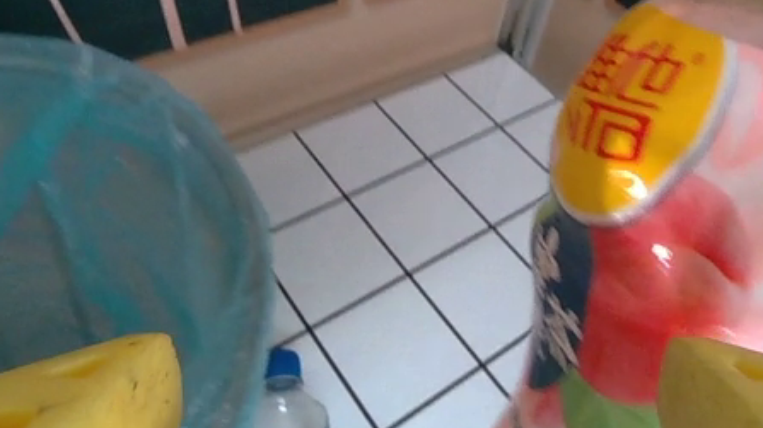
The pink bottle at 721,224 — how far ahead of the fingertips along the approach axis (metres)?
Still 0.024 metres.
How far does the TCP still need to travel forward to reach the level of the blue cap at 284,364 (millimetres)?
I'd say 280 millimetres.
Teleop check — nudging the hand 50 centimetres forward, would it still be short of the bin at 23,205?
No
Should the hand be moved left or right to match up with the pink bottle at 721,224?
It's right for the pink bottle at 721,224.
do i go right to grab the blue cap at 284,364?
No
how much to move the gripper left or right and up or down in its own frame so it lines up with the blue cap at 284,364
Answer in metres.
Move 0.092 metres to the left and 0.291 metres down.
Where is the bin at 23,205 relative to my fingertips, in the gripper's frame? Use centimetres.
The TCP reaches the bin at 23,205 after a tool-frame translation of 20.9 centimetres to the left, 12.6 centimetres down and 23.1 centimetres forward.
